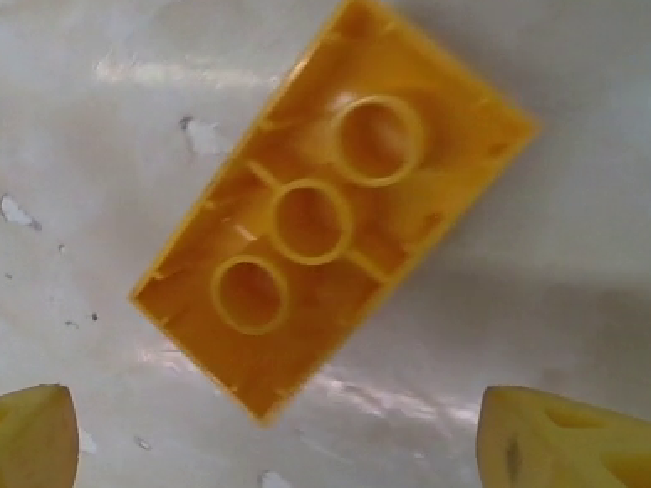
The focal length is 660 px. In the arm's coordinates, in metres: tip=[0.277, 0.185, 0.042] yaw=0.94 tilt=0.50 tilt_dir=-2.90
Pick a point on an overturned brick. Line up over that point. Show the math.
Overturned brick: at (333, 205)
Where the gripper would land: (306, 383)
Error right in the picture ≈ 0.003 m
Error up in the picture ≈ 0.028 m
Picture right, in the arm's axes = (cos(yaw), sin(yaw)) = (cos(0.94), sin(0.94)) = (0.590, 0.808)
Picture up, in the arm's axes = (-sin(yaw), cos(yaw)) = (-0.808, 0.590)
Move = error right × picture right + error up × picture up = 0.003 × (0.590, 0.808) + 0.028 × (-0.808, 0.590) = (-0.021, 0.019) m
Goal = tip + move = (0.277, 0.185) + (-0.021, 0.019) = (0.256, 0.204) m
Length of the move = √((-0.021)² + 0.019²) = 0.028 m
Lined up before the move (within 0.02 m)? 0.028 ≥ 0.02, so no
